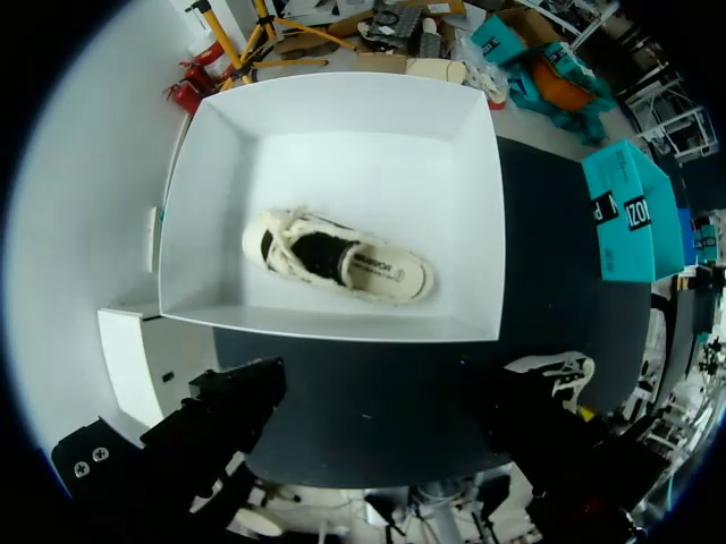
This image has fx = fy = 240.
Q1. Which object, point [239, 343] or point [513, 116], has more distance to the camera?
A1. point [513, 116]

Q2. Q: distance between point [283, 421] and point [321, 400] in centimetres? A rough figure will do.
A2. 9 cm

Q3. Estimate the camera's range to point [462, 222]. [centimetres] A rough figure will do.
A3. 31 cm

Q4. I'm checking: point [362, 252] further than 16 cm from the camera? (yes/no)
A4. yes

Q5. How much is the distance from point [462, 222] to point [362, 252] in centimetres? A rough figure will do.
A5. 14 cm

